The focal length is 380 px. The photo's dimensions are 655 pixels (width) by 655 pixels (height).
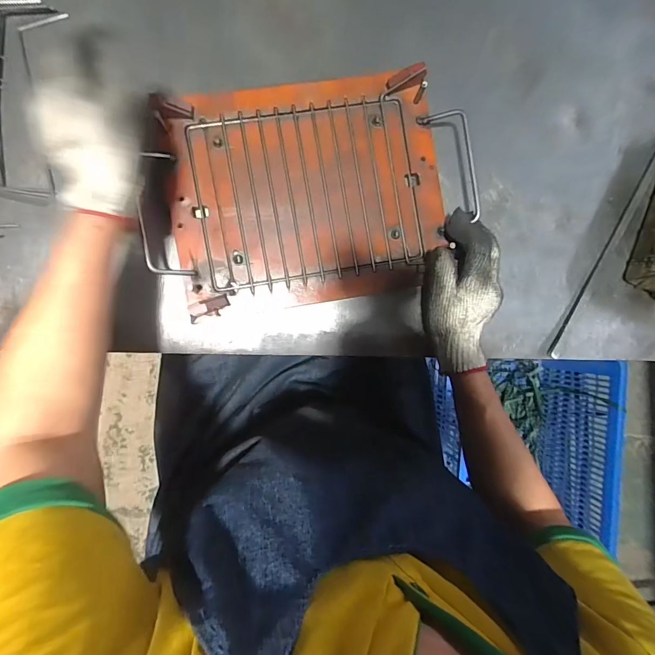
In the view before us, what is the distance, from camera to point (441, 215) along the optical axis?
1.453 feet

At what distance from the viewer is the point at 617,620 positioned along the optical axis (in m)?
0.26

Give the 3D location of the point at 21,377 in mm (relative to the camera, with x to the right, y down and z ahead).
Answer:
(-215, 35, 266)

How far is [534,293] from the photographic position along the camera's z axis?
18.69 inches

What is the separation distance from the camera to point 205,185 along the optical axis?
421 mm

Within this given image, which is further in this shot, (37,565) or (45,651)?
(37,565)

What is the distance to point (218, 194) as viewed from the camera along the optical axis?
423 millimetres

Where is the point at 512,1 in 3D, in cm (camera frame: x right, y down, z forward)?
(22.7, -40.0, 46.5)

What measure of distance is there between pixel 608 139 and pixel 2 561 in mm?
690

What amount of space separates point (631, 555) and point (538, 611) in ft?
5.43

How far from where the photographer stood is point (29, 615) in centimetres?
17.5

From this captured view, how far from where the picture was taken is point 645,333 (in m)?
0.49

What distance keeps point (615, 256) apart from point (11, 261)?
0.71 meters

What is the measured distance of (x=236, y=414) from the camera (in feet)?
1.62

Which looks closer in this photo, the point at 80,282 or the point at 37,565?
the point at 37,565

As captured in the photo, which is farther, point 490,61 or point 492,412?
point 490,61

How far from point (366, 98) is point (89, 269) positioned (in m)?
0.35

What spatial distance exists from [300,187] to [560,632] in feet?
1.40

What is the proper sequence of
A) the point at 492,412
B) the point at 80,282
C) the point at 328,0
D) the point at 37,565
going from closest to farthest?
the point at 37,565 → the point at 80,282 → the point at 492,412 → the point at 328,0

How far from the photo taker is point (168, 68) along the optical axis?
421mm

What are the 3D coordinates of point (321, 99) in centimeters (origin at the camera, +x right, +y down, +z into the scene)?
(-0.6, -26.1, 43.3)

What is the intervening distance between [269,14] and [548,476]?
1.32m

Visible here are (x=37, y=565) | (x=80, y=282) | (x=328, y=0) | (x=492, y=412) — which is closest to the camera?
(x=37, y=565)
